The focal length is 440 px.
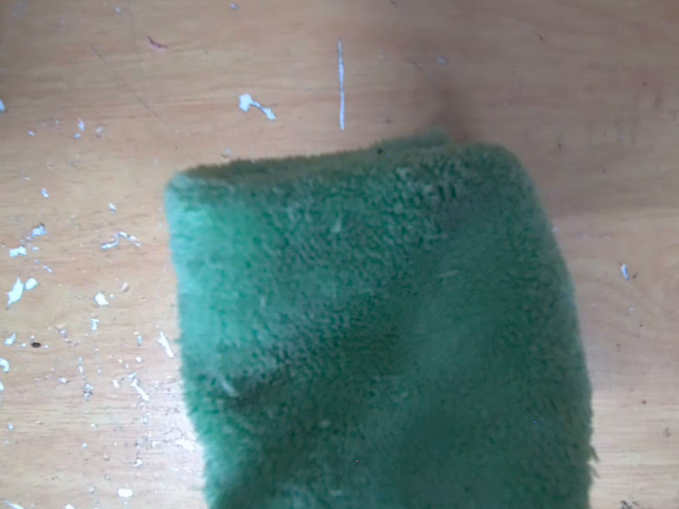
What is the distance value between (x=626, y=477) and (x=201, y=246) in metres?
0.22

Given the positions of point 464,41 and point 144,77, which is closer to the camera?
point 464,41

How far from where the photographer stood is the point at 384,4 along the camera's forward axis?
0.18 m

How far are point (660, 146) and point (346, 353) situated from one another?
0.537 feet

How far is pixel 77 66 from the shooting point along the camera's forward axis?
0.21 m

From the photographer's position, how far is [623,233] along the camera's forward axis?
0.18m

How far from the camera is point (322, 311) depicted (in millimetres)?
86

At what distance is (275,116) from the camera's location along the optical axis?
19.9cm

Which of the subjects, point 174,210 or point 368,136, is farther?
point 368,136

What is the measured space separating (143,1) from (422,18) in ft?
0.39

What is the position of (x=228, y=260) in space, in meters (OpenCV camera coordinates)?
(-0.020, 0.002, 0.084)

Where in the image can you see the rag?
[384,357]

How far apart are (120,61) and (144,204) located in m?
0.06

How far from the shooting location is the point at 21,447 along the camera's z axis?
0.25 m

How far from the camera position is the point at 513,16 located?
176mm

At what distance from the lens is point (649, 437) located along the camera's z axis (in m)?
0.19

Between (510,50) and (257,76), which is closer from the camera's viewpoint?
(510,50)

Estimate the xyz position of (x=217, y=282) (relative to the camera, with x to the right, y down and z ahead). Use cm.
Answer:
(-2.3, 0.5, 8.5)
